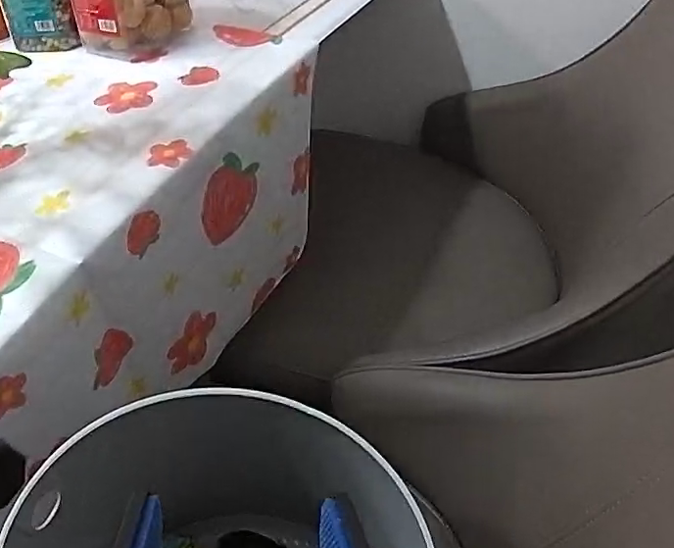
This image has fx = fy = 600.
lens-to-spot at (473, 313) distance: 71.0 centimetres
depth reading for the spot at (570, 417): 39.8 centimetres
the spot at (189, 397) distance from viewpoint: 30.8 centimetres
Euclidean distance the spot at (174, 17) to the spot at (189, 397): 40.6 centimetres
